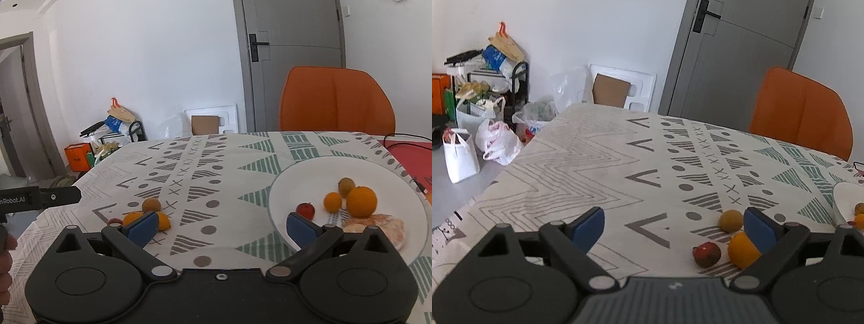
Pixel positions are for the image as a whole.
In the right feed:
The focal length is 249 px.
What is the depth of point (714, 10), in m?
1.418
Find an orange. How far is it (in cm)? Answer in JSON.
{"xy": [743, 250], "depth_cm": 20.8}
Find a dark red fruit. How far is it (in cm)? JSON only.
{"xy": [706, 254], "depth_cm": 20.5}
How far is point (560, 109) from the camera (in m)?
1.420
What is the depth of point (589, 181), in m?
0.272
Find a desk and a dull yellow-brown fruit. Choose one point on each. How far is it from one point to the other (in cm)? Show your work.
Desk: at (597, 162), depth ≈ 30.9 cm
Dull yellow-brown fruit: at (730, 220), depth ≈ 25.4 cm
Offset across the image ≈ 17.1 cm
Depth offset = 30.9 - 25.4 = 5.5 cm
Total distance = sqrt(offset across the image^2 + depth offset^2) = sqrt(17.1^2 + 5.5^2) = 18.0 cm
